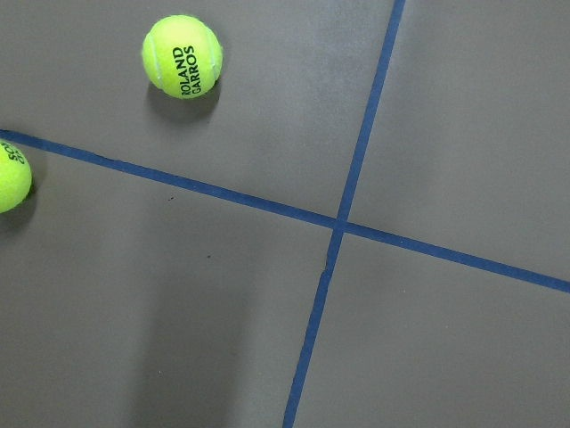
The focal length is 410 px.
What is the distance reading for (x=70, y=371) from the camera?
372 mm

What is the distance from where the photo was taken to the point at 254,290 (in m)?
0.377

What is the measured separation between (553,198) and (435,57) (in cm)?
17.3

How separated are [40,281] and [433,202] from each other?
371mm

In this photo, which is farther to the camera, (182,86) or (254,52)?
(254,52)

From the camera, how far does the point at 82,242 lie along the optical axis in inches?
15.05

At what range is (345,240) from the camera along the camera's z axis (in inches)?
15.02

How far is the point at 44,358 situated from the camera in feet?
1.223

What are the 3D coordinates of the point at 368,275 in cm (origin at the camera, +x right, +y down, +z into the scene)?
(7.5, 5.8, 37.8)

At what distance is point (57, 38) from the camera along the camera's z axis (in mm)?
400

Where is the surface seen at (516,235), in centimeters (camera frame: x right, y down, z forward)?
(21.3, 2.2, 38.1)

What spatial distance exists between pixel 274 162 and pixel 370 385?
0.724ft

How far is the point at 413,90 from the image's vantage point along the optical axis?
39.4 cm

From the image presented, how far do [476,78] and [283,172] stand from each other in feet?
0.674

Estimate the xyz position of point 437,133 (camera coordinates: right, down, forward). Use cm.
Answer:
(14.4, -7.5, 39.0)

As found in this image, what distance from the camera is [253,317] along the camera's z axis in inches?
14.77

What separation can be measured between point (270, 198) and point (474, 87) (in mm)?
222

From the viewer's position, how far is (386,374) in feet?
1.215

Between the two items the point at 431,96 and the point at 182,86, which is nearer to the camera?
the point at 182,86

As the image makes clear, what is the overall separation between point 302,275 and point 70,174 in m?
0.237

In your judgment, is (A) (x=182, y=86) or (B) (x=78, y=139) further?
(B) (x=78, y=139)
